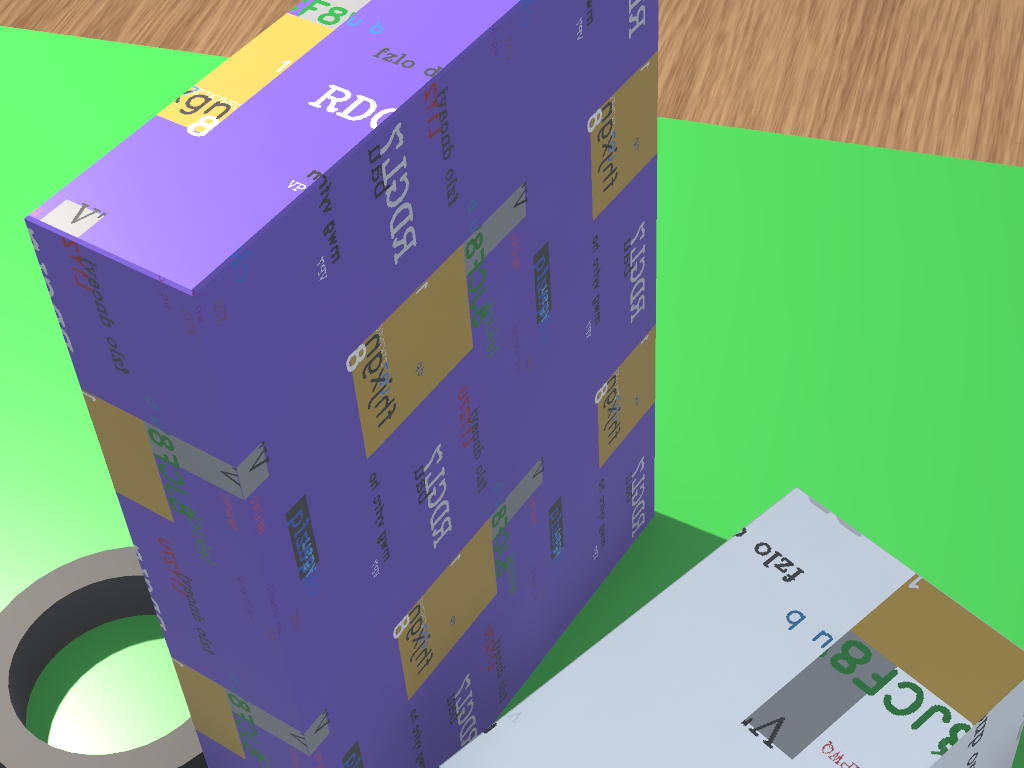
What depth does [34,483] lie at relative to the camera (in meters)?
0.694

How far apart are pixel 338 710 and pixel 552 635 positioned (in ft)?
0.460

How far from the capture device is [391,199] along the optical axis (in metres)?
0.414

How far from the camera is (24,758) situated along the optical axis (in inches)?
22.60

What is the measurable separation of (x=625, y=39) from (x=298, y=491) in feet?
0.536

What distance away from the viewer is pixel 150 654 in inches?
24.84

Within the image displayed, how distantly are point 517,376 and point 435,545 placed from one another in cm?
5.6

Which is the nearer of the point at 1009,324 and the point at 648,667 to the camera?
the point at 648,667

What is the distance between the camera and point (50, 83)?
89.1 cm

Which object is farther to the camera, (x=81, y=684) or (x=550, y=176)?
(x=81, y=684)

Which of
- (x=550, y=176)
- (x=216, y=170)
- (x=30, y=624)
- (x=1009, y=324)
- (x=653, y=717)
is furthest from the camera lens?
(x=1009, y=324)

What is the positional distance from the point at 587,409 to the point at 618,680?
0.297ft

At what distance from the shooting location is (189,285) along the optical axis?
0.363 m

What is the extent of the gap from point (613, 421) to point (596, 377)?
0.032m

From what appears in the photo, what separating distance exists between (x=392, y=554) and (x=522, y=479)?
7.1cm

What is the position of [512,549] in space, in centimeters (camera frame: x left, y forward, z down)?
(0.0, 55.8, 5.4)

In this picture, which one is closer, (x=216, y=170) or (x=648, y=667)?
(x=216, y=170)

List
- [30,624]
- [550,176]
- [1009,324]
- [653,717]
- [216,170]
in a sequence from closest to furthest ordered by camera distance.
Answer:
[216,170] < [550,176] < [653,717] < [30,624] < [1009,324]

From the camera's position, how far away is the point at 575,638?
62.6 cm

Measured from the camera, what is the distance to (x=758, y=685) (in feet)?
1.744

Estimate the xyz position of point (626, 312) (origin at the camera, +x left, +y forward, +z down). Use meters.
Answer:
(-0.038, 0.564, -0.024)

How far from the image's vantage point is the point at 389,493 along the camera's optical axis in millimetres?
470

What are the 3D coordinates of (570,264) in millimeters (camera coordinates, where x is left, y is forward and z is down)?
(-18, 514, -36)
